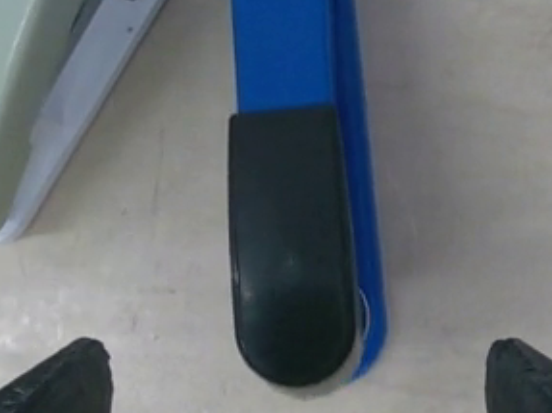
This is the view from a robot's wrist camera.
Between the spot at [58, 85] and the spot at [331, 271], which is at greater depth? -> spot at [58, 85]
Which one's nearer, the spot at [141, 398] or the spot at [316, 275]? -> spot at [316, 275]
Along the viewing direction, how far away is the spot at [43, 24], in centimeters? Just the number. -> 20.1
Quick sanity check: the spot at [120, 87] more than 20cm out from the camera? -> yes
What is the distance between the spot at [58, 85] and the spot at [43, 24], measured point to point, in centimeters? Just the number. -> 5.1
